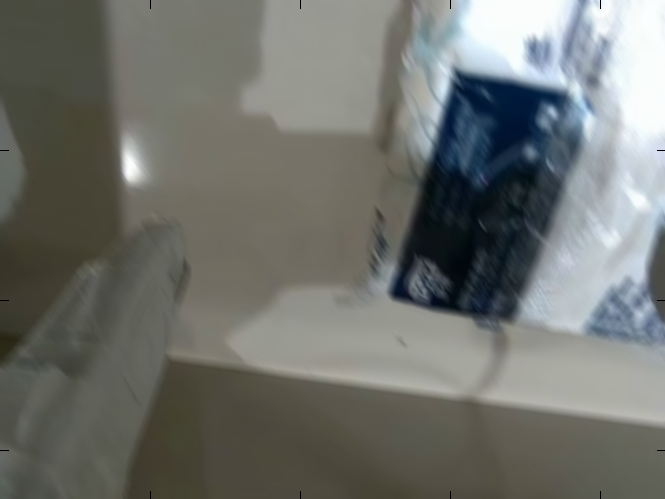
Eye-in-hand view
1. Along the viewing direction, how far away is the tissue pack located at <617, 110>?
Around 6.6 inches
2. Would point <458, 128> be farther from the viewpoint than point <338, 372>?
No
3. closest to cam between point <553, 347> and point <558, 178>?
Point <558, 178>
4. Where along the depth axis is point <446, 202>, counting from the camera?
Around 7.4 inches
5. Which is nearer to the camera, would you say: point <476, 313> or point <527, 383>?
Point <476, 313>
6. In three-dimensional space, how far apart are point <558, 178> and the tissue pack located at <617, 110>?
Around 0.9 inches
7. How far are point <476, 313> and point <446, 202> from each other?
Around 1.4 inches
